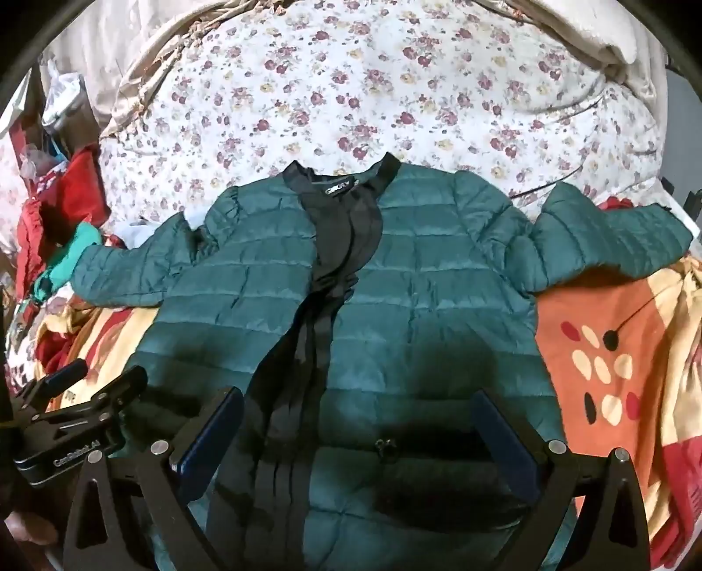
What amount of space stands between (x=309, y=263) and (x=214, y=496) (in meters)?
0.260

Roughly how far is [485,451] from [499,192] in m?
0.324

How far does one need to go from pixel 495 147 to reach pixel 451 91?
0.126 m

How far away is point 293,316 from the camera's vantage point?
253mm

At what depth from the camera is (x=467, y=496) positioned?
0.443 ft

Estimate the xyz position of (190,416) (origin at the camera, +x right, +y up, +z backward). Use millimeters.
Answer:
(-143, -93, -193)

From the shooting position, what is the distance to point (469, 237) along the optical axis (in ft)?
0.954

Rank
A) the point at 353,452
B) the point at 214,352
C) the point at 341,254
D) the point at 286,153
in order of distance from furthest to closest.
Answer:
the point at 286,153 → the point at 341,254 → the point at 214,352 → the point at 353,452

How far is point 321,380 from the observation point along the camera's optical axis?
206mm

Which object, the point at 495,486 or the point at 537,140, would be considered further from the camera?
the point at 537,140

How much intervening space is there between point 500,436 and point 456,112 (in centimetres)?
48.9

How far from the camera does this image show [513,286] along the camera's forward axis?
23.9cm

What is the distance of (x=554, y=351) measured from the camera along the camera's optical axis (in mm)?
229

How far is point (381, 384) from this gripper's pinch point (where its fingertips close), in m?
0.074

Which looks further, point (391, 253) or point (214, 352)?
point (391, 253)

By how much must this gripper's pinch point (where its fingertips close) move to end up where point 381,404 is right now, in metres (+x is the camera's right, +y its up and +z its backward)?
(0.019, -0.031, -0.058)

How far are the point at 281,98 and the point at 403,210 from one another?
1.063ft

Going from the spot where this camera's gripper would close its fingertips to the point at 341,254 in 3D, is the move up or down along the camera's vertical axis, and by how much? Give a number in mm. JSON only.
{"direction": "up", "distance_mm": 99}

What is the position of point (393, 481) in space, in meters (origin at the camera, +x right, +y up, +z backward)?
(0.026, -0.111, -0.149)

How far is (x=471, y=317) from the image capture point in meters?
0.237

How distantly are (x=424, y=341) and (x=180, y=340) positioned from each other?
251 mm

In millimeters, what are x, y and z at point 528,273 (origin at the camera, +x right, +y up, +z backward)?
(167, 36, -218)

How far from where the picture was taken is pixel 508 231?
28.3cm

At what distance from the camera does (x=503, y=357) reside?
20.4cm

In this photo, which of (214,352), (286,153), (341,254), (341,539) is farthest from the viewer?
(286,153)

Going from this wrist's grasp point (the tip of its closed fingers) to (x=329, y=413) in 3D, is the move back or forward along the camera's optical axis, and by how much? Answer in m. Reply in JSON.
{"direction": "forward", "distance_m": 0.056}

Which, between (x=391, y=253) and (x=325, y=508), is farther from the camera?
(x=391, y=253)
